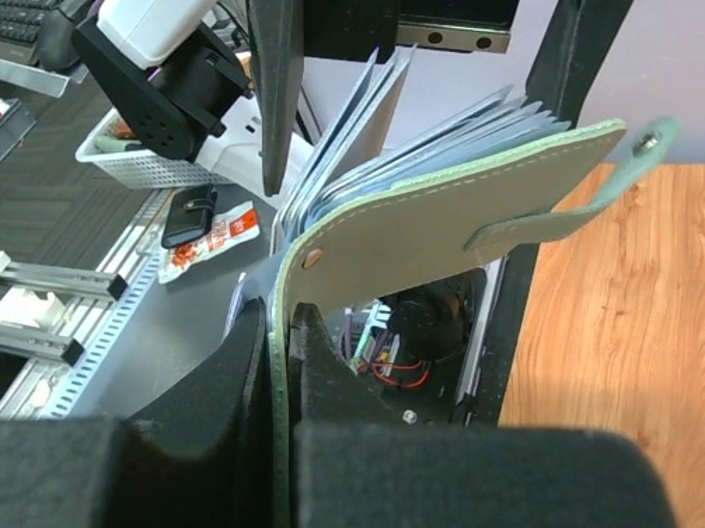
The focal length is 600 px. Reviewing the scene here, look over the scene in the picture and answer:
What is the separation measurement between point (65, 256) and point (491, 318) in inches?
85.79

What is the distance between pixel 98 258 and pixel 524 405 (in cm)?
207.9

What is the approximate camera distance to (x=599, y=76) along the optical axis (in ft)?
2.235

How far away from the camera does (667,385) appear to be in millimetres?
541

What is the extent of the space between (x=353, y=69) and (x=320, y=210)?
688 mm

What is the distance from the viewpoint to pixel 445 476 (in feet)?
0.107

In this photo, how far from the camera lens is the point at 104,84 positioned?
0.446 metres

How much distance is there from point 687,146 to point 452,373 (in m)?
0.391

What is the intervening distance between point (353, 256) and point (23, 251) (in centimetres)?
275.1

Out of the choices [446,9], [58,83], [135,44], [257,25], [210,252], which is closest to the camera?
[257,25]

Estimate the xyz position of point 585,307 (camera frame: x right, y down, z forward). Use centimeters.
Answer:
(22.9, 4.2, 61.4)

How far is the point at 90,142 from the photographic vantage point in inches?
38.52

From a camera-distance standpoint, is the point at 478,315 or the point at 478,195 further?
the point at 478,315

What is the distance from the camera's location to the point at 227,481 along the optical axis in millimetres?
52

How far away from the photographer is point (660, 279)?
0.611 meters

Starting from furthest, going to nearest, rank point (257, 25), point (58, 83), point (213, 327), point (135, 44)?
point (213, 327)
point (58, 83)
point (135, 44)
point (257, 25)

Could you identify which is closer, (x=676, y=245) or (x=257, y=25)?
(x=257, y=25)

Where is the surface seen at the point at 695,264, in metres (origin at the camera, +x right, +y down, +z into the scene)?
(0.334, -0.001, 0.610)

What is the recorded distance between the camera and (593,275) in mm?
636

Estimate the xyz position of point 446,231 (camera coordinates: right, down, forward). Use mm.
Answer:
(23, -8, 153)

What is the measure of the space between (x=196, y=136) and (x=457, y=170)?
1.206ft

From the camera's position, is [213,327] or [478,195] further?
[213,327]

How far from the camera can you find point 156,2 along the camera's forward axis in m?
0.378
